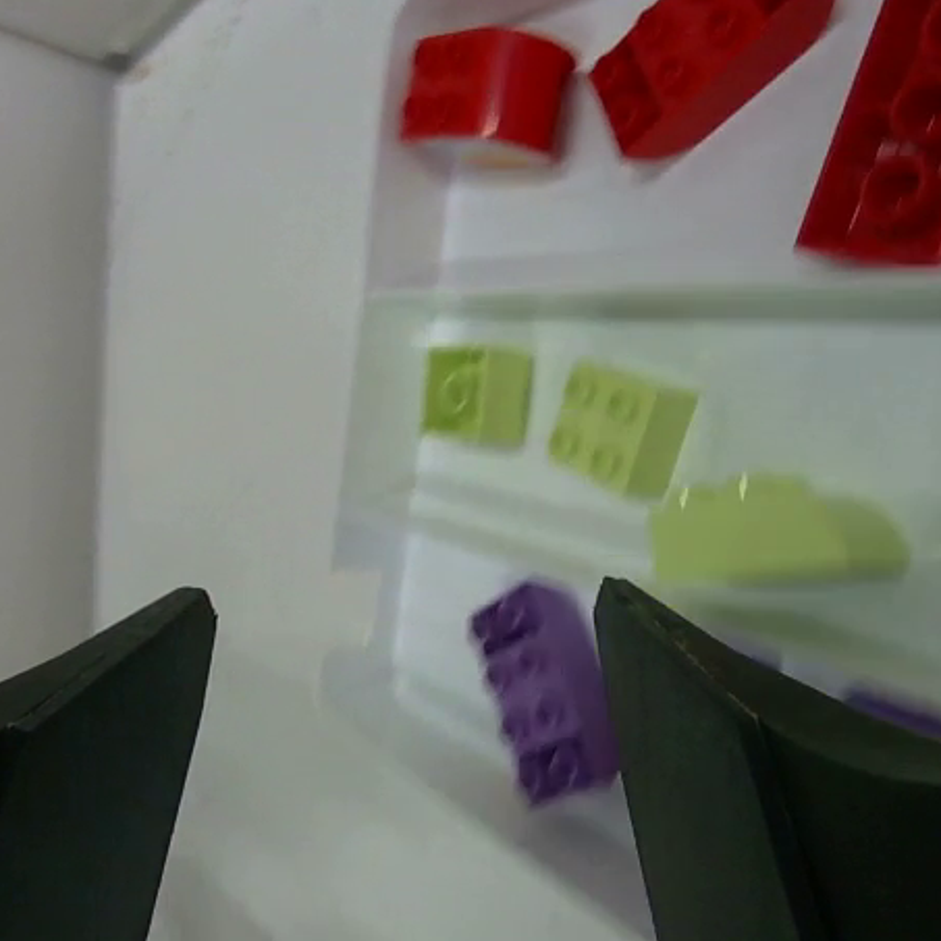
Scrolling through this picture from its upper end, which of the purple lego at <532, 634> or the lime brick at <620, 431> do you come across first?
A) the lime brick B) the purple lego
A) the lime brick
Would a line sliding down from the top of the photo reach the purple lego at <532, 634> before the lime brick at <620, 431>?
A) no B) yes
A) no
